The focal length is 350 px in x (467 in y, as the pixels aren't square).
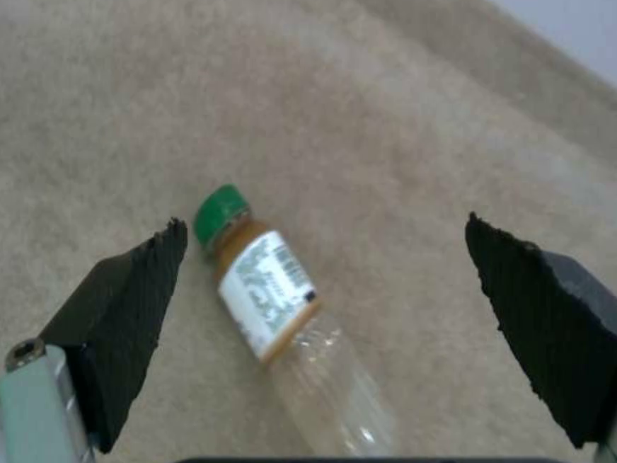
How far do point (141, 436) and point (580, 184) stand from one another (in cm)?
53.8

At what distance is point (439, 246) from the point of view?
33.4 cm

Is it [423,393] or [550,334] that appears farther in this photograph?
[423,393]

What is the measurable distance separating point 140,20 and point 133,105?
0.079 meters

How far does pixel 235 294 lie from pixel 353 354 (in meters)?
0.096

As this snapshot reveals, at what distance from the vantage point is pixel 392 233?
32.1 cm

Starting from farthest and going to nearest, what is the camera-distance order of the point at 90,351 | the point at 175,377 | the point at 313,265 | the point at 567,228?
the point at 567,228 → the point at 313,265 → the point at 175,377 → the point at 90,351

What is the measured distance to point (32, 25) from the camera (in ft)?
0.942

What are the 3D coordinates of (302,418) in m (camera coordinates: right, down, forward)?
(-0.004, 0.094, 0.231)

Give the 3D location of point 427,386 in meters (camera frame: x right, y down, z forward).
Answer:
(0.094, 0.092, 0.275)

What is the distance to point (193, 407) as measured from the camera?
22.5 cm

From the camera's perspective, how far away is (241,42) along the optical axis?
35.6cm

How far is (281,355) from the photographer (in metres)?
0.218

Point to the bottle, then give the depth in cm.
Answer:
[272, 298], 21.8 cm

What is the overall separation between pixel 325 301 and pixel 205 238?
0.100 metres

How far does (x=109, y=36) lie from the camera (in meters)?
0.309

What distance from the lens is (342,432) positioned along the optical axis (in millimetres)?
238

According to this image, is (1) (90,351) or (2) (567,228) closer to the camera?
(1) (90,351)
